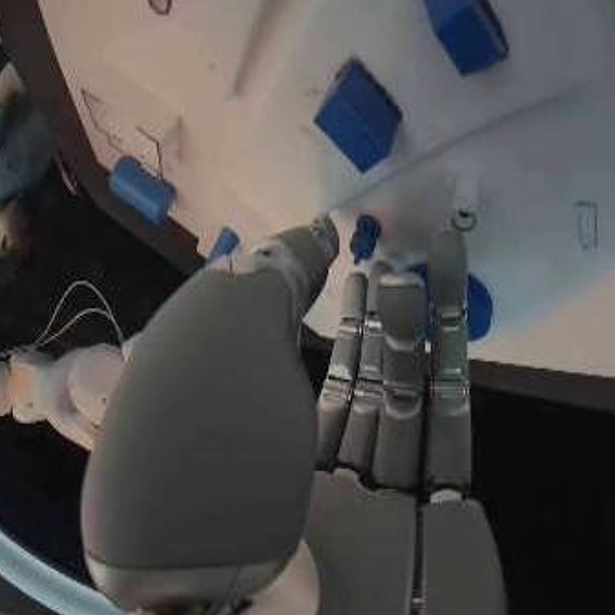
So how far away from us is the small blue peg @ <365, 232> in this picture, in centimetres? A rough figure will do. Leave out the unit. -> 12
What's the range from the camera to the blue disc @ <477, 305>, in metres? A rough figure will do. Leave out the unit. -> 0.11
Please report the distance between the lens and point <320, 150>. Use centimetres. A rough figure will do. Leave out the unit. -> 10
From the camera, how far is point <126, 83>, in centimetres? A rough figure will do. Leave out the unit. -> 9
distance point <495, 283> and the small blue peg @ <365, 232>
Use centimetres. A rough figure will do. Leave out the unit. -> 7
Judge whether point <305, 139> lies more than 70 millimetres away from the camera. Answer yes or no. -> Yes
